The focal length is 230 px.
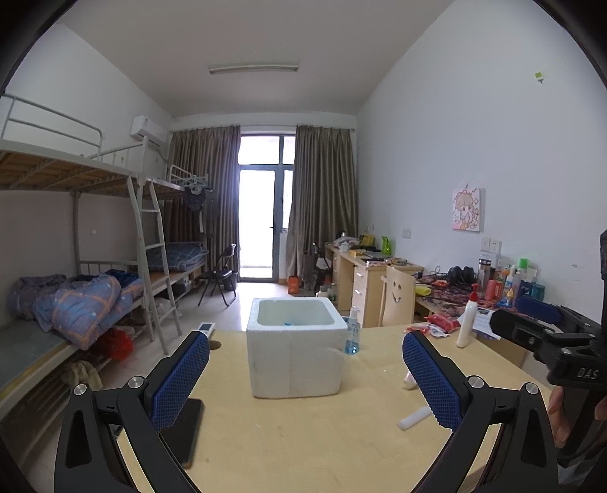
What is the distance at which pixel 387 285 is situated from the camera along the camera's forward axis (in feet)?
4.550

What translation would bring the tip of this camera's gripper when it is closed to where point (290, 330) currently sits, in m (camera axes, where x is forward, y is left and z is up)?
(0.244, 0.023, -0.075)

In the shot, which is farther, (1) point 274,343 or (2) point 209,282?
(2) point 209,282

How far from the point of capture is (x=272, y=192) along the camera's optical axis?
3.786m

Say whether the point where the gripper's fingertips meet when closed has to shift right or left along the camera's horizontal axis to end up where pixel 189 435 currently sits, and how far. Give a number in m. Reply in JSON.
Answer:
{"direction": "left", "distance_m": 0.183}

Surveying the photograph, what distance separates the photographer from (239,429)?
311 millimetres

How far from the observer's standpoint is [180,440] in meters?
0.248

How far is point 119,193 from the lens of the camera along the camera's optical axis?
6.616ft

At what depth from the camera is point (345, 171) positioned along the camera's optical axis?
3.636 m

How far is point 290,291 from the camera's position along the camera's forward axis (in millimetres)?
3434

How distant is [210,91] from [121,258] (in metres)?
2.735

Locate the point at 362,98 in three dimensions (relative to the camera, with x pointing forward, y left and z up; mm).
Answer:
(2898, -900, 2585)

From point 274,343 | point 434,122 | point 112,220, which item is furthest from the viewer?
point 112,220

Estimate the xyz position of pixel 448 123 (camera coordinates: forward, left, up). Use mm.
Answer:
(1329, -1121, 1102)

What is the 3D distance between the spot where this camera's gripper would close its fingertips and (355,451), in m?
0.304

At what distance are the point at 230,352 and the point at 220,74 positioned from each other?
11.002 ft

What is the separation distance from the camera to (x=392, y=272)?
1.294 meters

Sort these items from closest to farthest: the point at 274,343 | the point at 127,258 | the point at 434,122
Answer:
1. the point at 274,343
2. the point at 434,122
3. the point at 127,258

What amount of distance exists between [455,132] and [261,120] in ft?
10.573

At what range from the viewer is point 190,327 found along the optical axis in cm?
211.2

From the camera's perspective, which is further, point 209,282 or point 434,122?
point 209,282

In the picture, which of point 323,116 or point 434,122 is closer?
point 434,122

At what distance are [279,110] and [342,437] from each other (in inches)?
171.69

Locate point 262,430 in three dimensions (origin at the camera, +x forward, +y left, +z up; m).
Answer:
(0.316, 0.071, -0.280)

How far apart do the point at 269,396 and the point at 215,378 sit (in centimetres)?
13.7

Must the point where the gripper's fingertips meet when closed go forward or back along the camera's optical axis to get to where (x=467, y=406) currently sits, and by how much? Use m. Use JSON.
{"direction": "back", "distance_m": 0.076}

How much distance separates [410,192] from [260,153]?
267.3 cm
